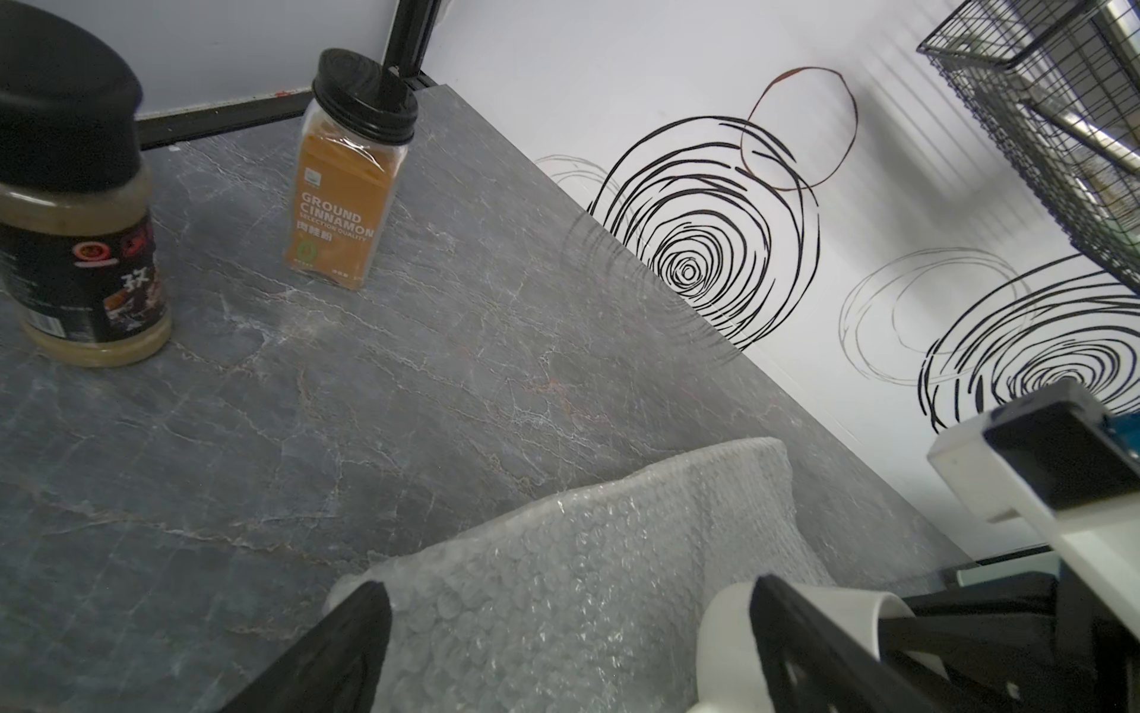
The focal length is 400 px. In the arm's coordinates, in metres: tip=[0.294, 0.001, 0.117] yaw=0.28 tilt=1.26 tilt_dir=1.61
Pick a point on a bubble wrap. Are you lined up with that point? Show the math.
Bubble wrap: pixel (548, 612)
Going straight down, the gripper lands at: (401, 648)
Offset right in the image ≈ 0.071 m
Offset up in the image ≈ 0.019 m
Image right, in the arm's axes = (cos(yaw), sin(yaw)) = (cos(0.28), sin(0.28)) = (0.961, 0.276)
Image up, in the arm's axes = (-sin(yaw), cos(yaw)) = (-0.276, 0.961)
Move = offset right · image right + offset up · image up = 0.071 · (0.961, 0.276) + 0.019 · (-0.276, 0.961) = (0.063, 0.038) m
Target = tip + move = (0.294, 0.001) + (0.063, 0.038) = (0.357, 0.039) m
Length of the move = √(0.063² + 0.038²) = 0.074 m
Lined up (within 0.02 m)? 0.074 ≥ 0.02, so no
